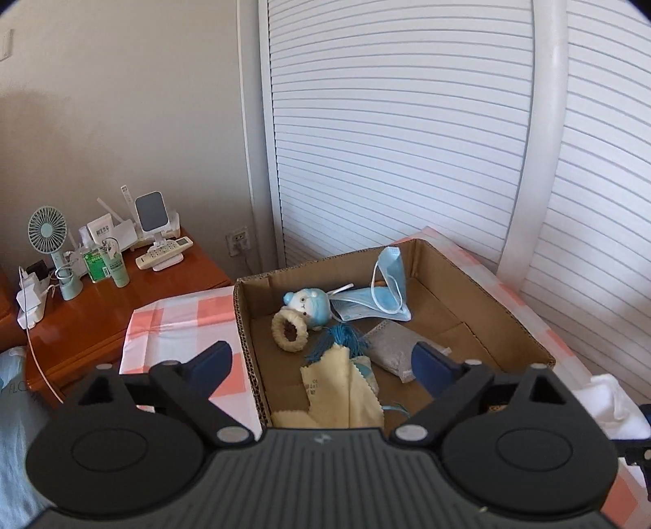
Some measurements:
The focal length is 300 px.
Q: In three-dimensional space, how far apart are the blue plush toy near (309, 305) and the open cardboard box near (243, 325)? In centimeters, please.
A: Roughly 7.7 cm in a straight line.
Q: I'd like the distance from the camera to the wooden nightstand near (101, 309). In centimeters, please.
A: That's 48.4 cm.
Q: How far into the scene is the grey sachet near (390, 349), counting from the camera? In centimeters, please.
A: Close to 29.8 cm.
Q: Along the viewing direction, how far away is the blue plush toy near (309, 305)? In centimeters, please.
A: 32.6 cm from the camera.
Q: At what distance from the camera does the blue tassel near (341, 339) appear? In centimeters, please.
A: It's about 30.2 cm away.
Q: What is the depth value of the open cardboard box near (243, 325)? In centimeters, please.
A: Close to 28.1 cm.
